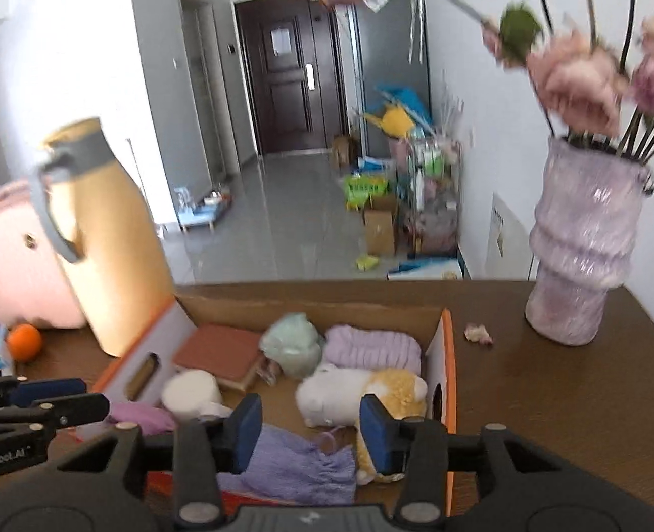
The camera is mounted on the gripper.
[INFO] the brown tabletop seen at (588, 403) → the cardboard box seen at (446, 368) length: 19.2 centimeters
[INFO] the lilac vase seen at (584, 247) z-depth: 33.2 centimeters
[INFO] closer to camera (the lavender drawstring pouch seen at (295, 466) vs the spot at (580, 343)): The lavender drawstring pouch seen at (295, 466)
[INFO] closer: the spot at (88, 115) or the white round sponge seen at (191, 391): The white round sponge seen at (191, 391)
[INFO] camera depth of the spot at (497, 449): 7.9 centimeters
[INFO] depth reading for the pale green puff seen at (292, 345): 37.7 centimeters
[INFO] range to the brick-red sponge seen at (220, 350): 40.5 centimeters
[INFO] the cardboard box seen at (446, 368) range from camera: 30.8 centimeters
